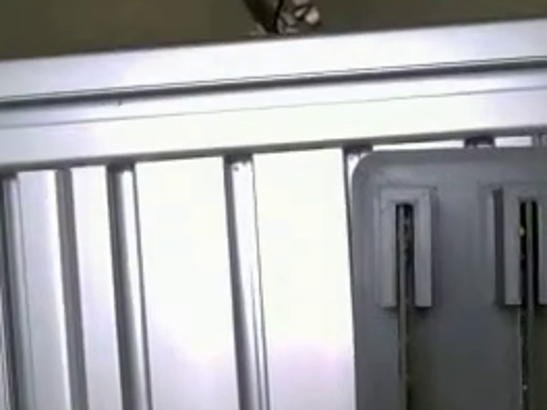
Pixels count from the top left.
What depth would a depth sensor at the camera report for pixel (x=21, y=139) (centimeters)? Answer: 28.4 centimetres
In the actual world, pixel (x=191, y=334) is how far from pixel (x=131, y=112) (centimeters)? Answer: 7.6 centimetres
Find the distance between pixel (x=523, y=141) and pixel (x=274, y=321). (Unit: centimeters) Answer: 9.9 centimetres
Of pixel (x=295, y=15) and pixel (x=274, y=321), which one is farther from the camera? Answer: pixel (x=295, y=15)
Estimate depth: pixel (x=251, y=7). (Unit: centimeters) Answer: 65.8 centimetres
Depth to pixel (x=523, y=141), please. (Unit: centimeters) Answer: 26.2 centimetres
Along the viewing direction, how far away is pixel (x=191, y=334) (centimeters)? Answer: 26.9 centimetres
